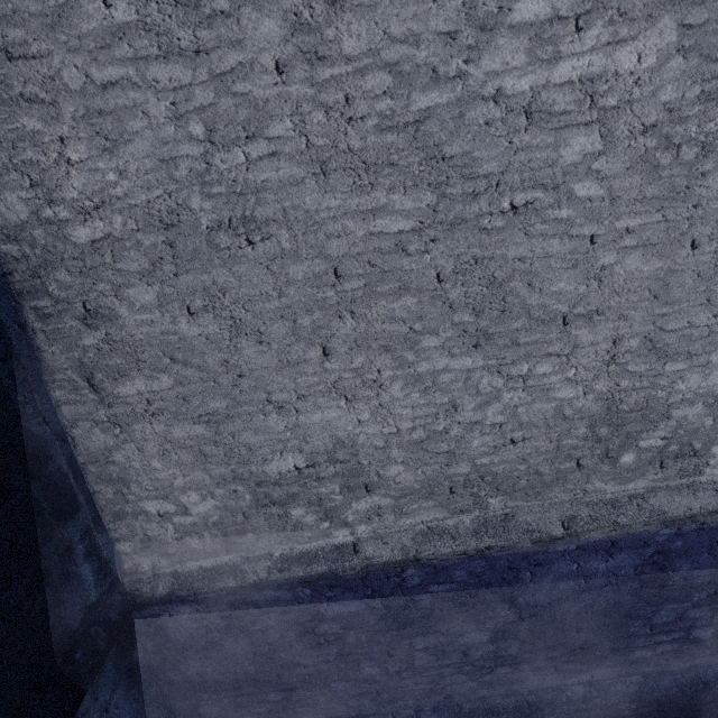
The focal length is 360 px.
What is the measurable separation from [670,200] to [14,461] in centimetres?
430

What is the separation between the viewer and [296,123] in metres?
2.03

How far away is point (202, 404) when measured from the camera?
8.27ft

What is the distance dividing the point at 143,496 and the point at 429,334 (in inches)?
96.6

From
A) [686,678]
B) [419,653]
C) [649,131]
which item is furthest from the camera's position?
[686,678]

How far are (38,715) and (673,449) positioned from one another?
4478 mm

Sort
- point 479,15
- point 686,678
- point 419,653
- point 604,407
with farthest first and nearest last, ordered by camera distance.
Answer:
point 686,678 > point 419,653 > point 604,407 > point 479,15

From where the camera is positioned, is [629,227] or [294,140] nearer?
[294,140]

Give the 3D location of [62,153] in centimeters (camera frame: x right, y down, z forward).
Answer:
(-169, -117, 205)

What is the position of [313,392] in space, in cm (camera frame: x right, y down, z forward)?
(-32, 23, 251)

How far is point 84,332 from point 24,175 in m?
0.94

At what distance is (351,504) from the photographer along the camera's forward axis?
2797 mm

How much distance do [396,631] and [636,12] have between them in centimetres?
440

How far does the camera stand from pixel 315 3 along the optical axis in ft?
6.14

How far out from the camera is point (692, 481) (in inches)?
111

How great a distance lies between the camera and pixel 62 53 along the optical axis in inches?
75.2

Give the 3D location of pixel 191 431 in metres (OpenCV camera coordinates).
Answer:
(-1.21, 0.52, 2.58)

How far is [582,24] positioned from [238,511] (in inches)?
148

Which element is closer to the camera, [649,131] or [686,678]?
[649,131]

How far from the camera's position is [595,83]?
2.01m

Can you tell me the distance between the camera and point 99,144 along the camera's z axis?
80.2 inches

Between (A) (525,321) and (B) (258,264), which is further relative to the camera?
(A) (525,321)

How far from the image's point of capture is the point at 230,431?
259 centimetres
